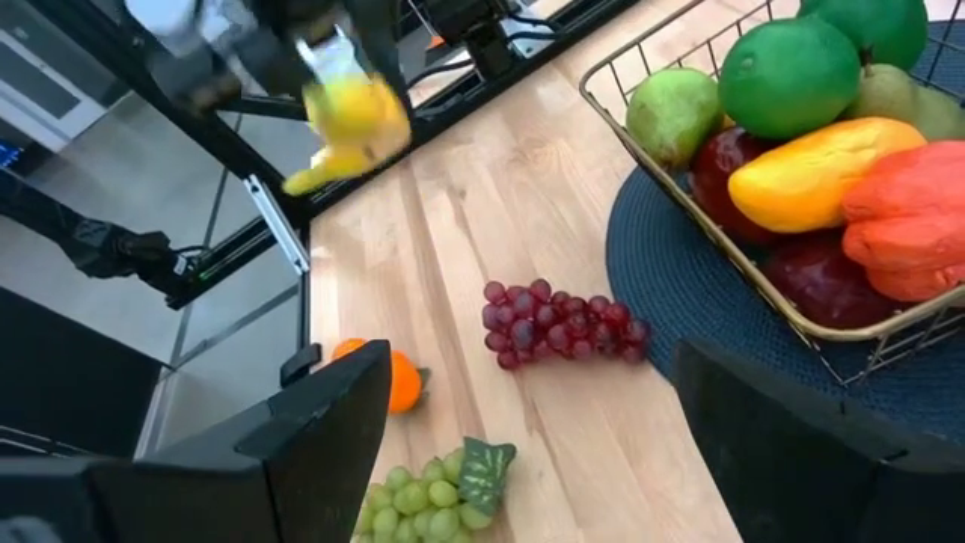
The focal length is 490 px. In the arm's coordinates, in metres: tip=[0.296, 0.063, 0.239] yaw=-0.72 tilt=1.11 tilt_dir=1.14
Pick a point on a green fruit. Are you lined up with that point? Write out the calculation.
Green fruit: pixel (792, 67)
Spot straight below the gripper: (721, 541)
Gap right in the picture ≈ 0.117 m
Gap up in the picture ≈ 0.201 m
Picture right, in the arm's axes = (cos(yaw), sin(yaw)) = (cos(-0.72), sin(-0.72)) = (0.752, -0.659)
Picture up, in the arm's axes = (-sin(yaw), cos(yaw)) = (0.659, 0.752)
Move = gap right * picture right + gap up * picture up = 0.117 * (0.752, -0.659) + 0.201 * (0.659, 0.752) = (0.220, 0.074) m
New position = tip + move = (0.296, 0.063) + (0.220, 0.074) = (0.516, 0.137) m
Distance to move = sqrt(0.220^2 + 0.074^2) = 0.232 m
Lined up (within 0.02 m)? 0.232 >= 0.02, so no
